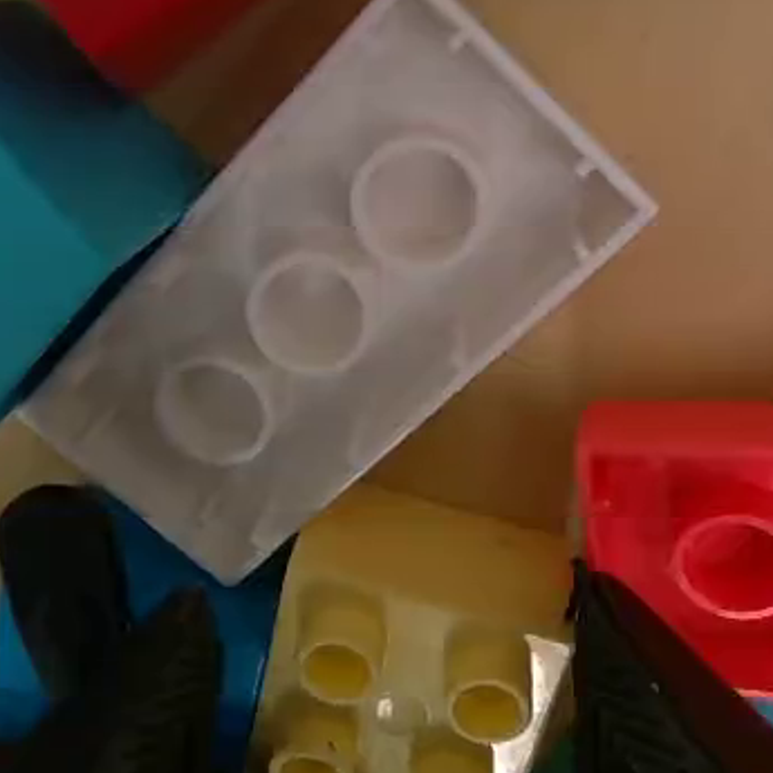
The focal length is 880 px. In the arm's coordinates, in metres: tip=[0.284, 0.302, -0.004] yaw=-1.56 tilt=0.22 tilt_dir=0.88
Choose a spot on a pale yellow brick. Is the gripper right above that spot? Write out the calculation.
Pale yellow brick: at (417, 583)
Where the gripper would land: (395, 628)
Error right in the picture ≈ 0.002 m
Error up in the picture ≈ 0.004 m
Picture right, in the arm's axes = (cos(yaw), sin(yaw)) = (cos(-1.56), sin(-1.56)) = (0.011, -1.000)
Picture up, in the arm's axes = (-sin(yaw), cos(yaw)) = (1.000, 0.011)
Move = error right * picture right + error up * picture up = 0.002 * (0.011, -1.000) + 0.004 * (1.000, 0.011) = (0.004, -0.002) m
Goal = tip + move = (0.284, 0.302) + (0.004, -0.002) = (0.288, 0.300) m
Length of the move = sqrt(0.004^2 + (-0.002)^2) = 0.004 m
Lined up (within 0.02 m)? 0.004 < 0.02, so yes
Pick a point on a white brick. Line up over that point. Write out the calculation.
White brick: at (339, 269)
Where the gripper would land: (395, 628)
Error right in the picture ≈ -0.006 m
Error up in the picture ≈ 0.039 m
Picture right, in the arm's axes = (cos(yaw), sin(yaw)) = (cos(-1.56), sin(-1.56)) = (0.011, -1.000)
Picture up, in the arm's axes = (-sin(yaw), cos(yaw)) = (1.000, 0.011)
Move = error right * picture right + error up * picture up = -0.006 * (0.011, -1.000) + 0.039 * (1.000, 0.011) = (0.039, 0.006) m
Goal = tip + move = (0.284, 0.302) + (0.039, 0.006) = (0.323, 0.308) m
Length of the move = sqrt(0.039^2 + 0.006^2) = 0.039 m
Lined up to begin with (within 0.02 m)? 0.039 >= 0.02, so no
